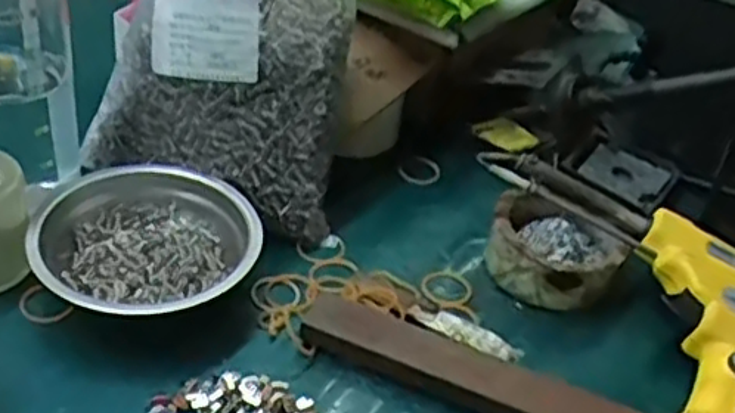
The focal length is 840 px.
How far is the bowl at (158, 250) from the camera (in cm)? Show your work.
Edge pixels: (25, 241), (263, 241)
Real span ≈ 14.2 cm
Apparent span = 263 − 25 = 238 px
Distance from the camera = focal length × real span ÷ apparent span = 840 × 14.2 ÷ 238 = 50.1 cm
